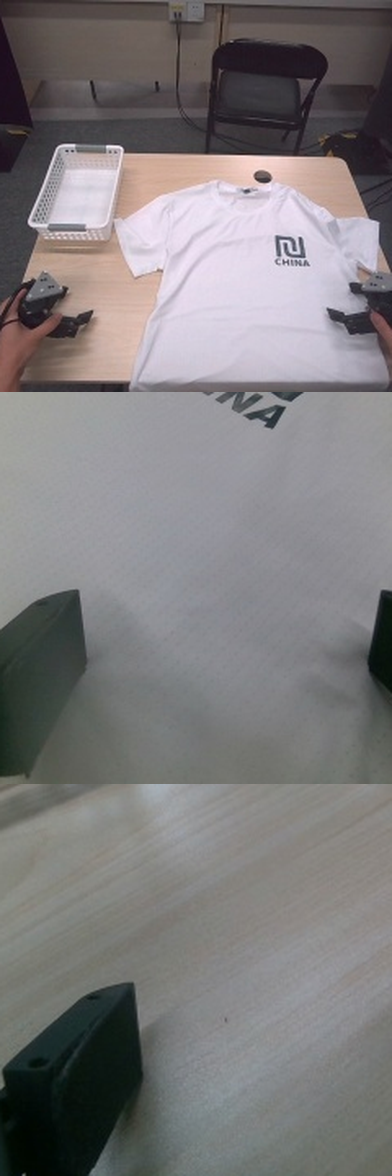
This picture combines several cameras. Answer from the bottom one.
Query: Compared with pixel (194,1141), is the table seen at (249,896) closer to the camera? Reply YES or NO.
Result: NO
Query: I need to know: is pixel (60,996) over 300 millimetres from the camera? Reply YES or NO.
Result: NO
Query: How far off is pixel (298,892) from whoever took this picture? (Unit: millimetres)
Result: 132 millimetres
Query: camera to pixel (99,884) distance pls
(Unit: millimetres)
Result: 141 millimetres
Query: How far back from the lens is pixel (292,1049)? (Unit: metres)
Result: 0.108 metres
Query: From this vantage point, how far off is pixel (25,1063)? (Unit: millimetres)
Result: 66 millimetres
